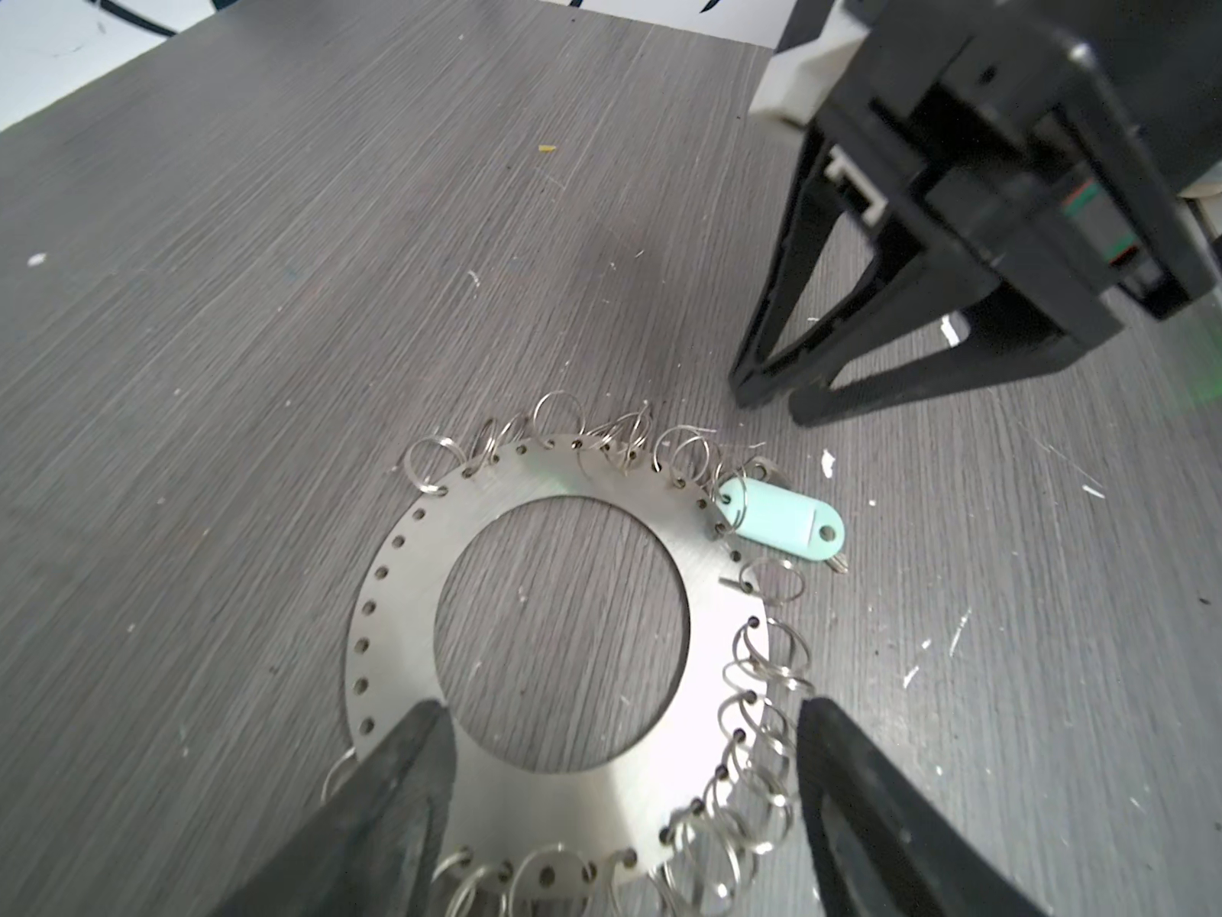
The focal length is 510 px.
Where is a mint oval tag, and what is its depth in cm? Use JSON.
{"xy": [781, 520], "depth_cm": 19.2}
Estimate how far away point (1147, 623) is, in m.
0.190
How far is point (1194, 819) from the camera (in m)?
0.158
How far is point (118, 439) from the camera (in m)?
0.203
